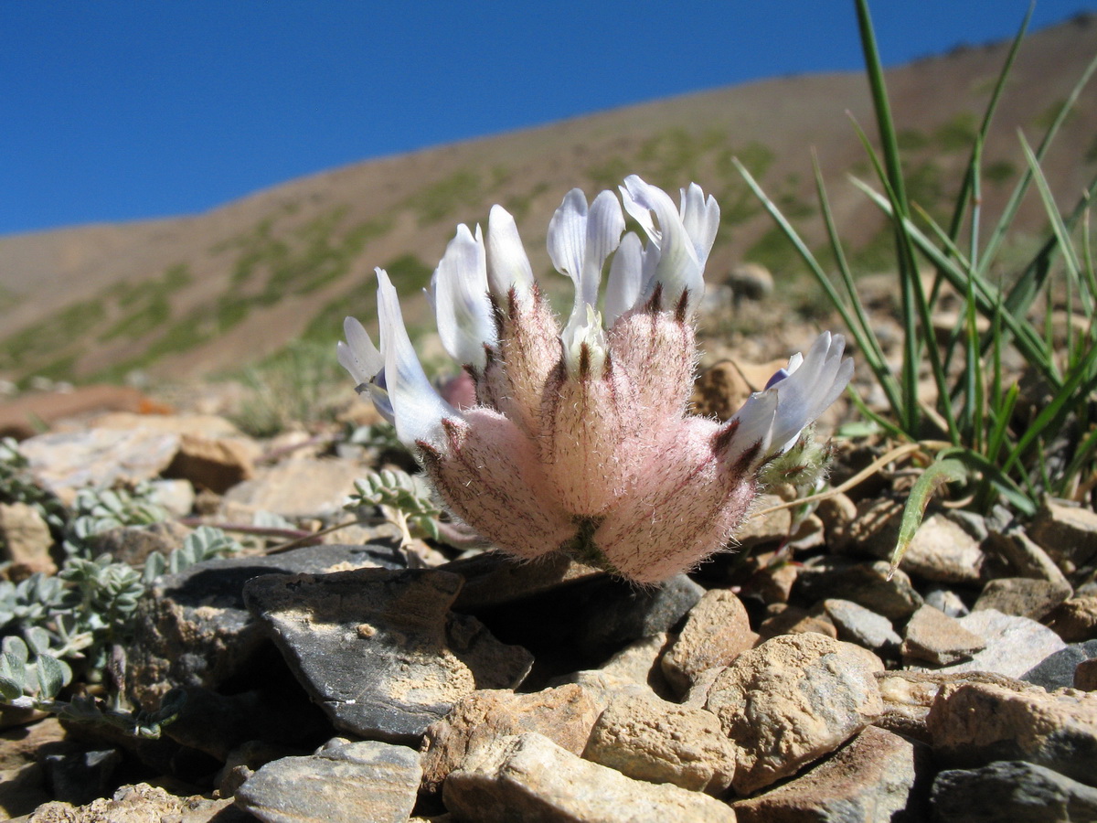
lens-to-flower located at x=588, y=390 distance: 0.096m
distance from camera to the tan rock located at x=505, y=720: 0.095m
the white petal located at x=408, y=374 camera distance: 0.103m
closest between the point at x=560, y=444 and the point at x=101, y=620: the point at x=560, y=444
